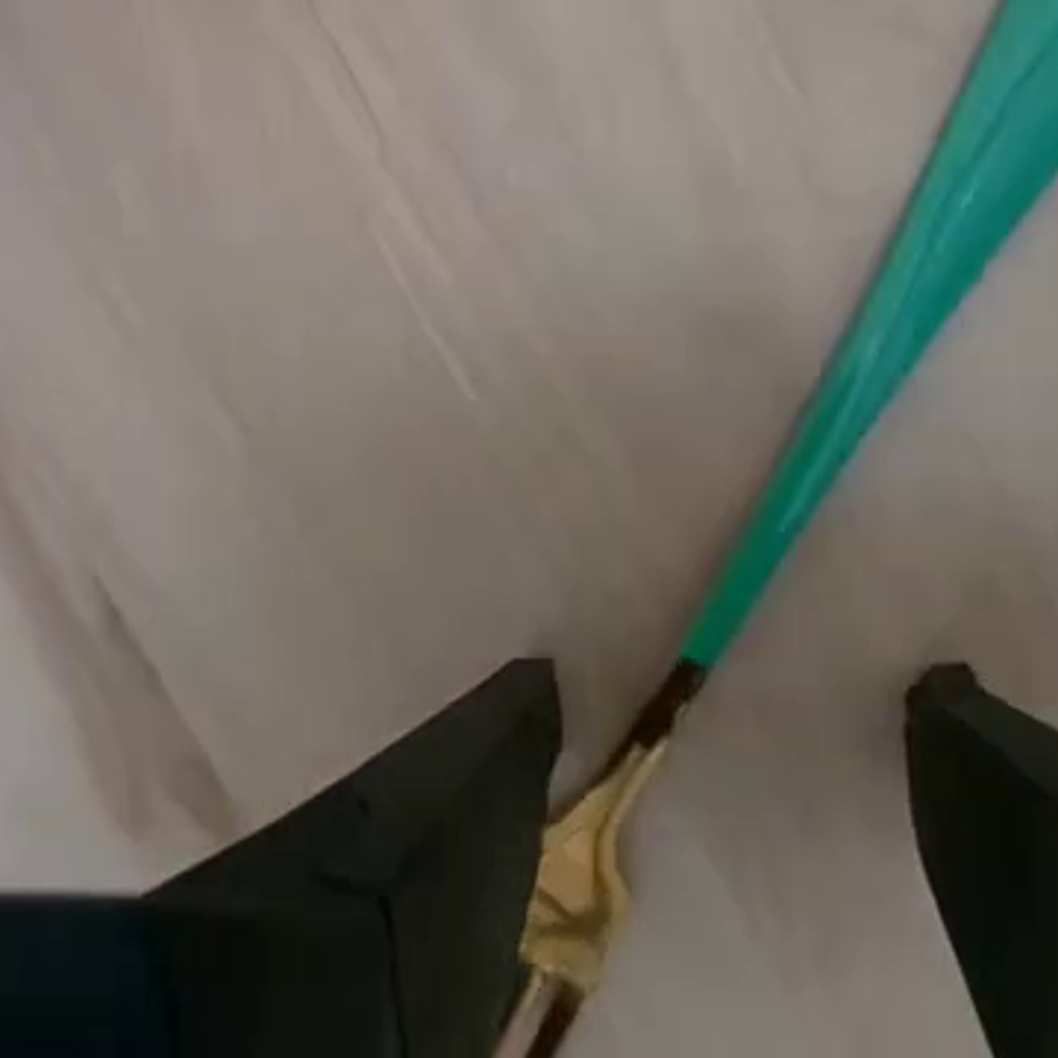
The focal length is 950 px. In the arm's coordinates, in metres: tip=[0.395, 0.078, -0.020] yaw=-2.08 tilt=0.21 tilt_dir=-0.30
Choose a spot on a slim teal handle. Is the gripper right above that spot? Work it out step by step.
Slim teal handle: at (927, 268)
Going straight down, the gripper lands at: (727, 694)
Offset right in the image ≈ 0.017 m
Offset up in the image ≈ 0.045 m
Image right, in the arm's axes = (cos(yaw), sin(yaw)) = (cos(-2.08), sin(-2.08)) = (-0.487, -0.873)
Image up, in the arm's axes = (-sin(yaw), cos(yaw)) = (0.873, -0.487)
Move = offset right * image right + offset up * image up = 0.017 * (-0.487, -0.873) + 0.045 * (0.873, -0.487) = (0.031, -0.037) m
Target = tip + move = (0.395, 0.078) + (0.031, -0.037) = (0.426, 0.041) m
Length of the move = sqrt(0.031^2 + (-0.037)^2) = 0.048 m
Lined up (within 0.02 m)? 0.048 >= 0.02, so no
